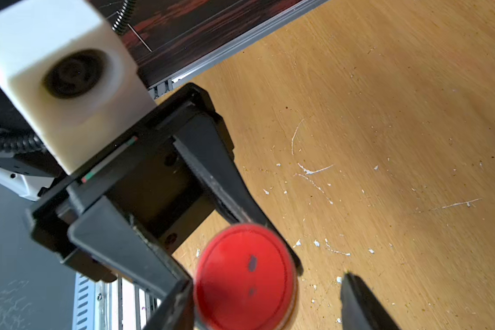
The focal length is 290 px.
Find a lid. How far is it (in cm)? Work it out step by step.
Pixel: (244, 284)
Edge pixels: (194, 280), (297, 292)
Apparent size = sqrt((297 - 194)^2 + (292 - 280)^2) = 104 px
True size: about 3.3 cm
Distance from the camera = focal length * true size / apparent size = 290 * 3.3 / 104 = 9.2 cm
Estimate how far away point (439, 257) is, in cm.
34.4
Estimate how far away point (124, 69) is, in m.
0.101
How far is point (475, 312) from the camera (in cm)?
31.0
